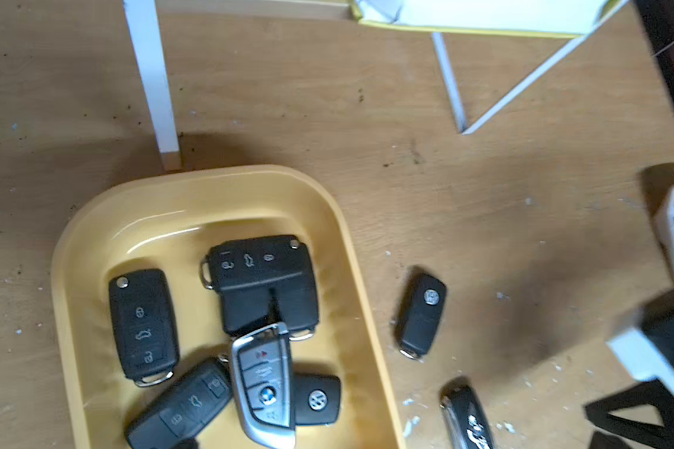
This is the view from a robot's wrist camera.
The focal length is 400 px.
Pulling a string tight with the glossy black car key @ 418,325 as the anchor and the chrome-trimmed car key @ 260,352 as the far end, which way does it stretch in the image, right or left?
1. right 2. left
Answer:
2
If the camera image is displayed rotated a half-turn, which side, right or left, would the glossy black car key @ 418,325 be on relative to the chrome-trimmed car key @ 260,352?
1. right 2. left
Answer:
2
